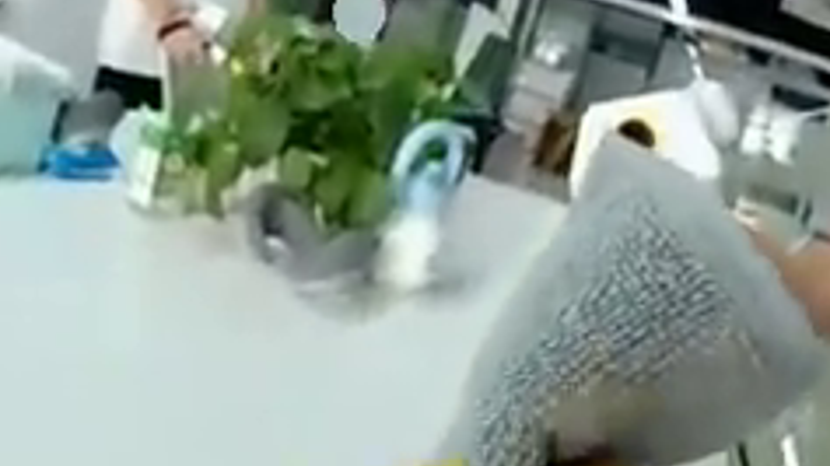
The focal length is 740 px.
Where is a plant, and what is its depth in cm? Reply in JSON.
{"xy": [316, 106], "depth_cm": 83.2}
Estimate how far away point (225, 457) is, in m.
0.421
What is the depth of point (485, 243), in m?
1.261
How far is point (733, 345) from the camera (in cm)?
10.0
